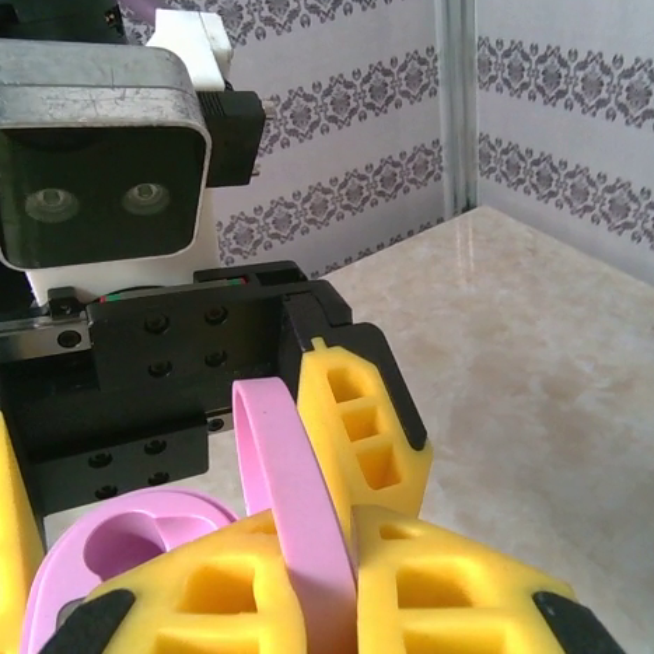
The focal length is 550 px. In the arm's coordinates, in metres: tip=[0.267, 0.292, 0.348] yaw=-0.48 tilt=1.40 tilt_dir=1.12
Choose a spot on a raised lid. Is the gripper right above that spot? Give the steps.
Raised lid: at (293, 502)
Going straight down, the gripper lands at: (337, 531)
Error right in the picture: about -0.001 m
Error up in the picture: about -0.011 m, ignoring height (the point only appears above the landing spot because of the viewpoint)
Picture right, in the arm's axes = (cos(yaw), sin(yaw)) = (cos(-0.48), sin(-0.48)) = (0.887, -0.462)
Picture up, in the arm's axes = (-sin(yaw), cos(yaw)) = (0.462, 0.887)
Move = error right * picture right + error up * picture up = -0.001 * (0.887, -0.462) + (-0.011) * (0.462, 0.887) = (-0.006, -0.009) m
Goal = tip + move = (0.267, 0.292) + (-0.006, -0.009) = (0.261, 0.283) m
Length of the move = sqrt((-0.006)^2 + (-0.009)^2) = 0.011 m
Lined up (within 0.02 m)? 0.011 < 0.02, so yes
